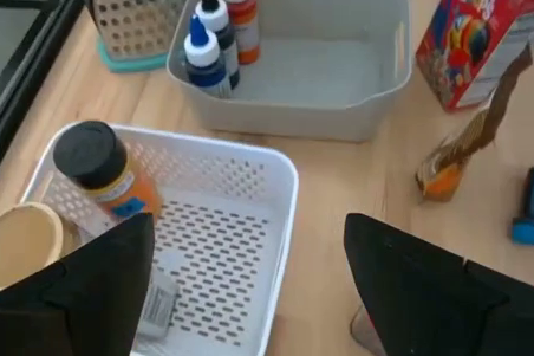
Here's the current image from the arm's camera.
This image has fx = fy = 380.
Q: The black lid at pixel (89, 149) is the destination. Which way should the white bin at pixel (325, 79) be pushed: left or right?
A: left
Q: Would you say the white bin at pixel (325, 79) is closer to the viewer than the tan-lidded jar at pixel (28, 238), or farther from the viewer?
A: farther
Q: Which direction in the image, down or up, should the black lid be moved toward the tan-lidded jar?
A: down
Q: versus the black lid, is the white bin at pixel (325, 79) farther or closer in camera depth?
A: farther
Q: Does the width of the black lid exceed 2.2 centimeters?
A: yes
